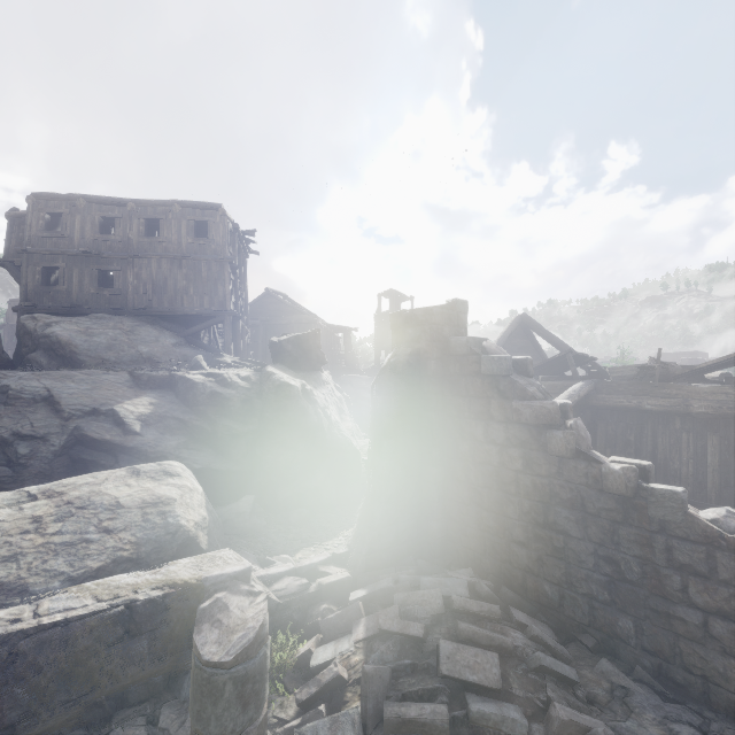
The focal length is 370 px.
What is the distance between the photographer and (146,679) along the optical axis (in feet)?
15.0

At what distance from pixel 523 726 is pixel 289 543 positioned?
712cm

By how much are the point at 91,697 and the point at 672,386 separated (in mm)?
12854

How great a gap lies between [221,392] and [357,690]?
9.87m

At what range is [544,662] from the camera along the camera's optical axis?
4.55m

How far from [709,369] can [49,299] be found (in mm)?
26171

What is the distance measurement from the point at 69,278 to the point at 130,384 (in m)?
9.48

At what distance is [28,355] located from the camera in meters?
14.6

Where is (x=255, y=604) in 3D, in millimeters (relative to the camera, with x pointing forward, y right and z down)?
(2945, -897, 1901)

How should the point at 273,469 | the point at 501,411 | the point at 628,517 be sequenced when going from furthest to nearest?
the point at 273,469
the point at 501,411
the point at 628,517

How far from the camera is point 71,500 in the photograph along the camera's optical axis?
710 centimetres

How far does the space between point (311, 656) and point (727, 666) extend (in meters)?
5.09

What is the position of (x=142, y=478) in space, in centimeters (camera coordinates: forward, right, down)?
(822, -502, 248)

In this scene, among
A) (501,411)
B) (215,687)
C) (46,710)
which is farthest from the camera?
(501,411)

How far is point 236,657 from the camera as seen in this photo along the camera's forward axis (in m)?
2.62

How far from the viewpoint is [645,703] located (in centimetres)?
451

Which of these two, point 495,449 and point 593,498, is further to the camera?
point 495,449

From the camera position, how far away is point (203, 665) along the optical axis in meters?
2.61

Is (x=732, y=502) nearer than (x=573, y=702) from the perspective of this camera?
No

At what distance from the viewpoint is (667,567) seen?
479 cm

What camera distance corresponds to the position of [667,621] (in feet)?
15.7

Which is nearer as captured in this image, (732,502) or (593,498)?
(593,498)

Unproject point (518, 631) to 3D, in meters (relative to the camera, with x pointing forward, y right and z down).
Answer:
(5.23, 2.15, 3.75)
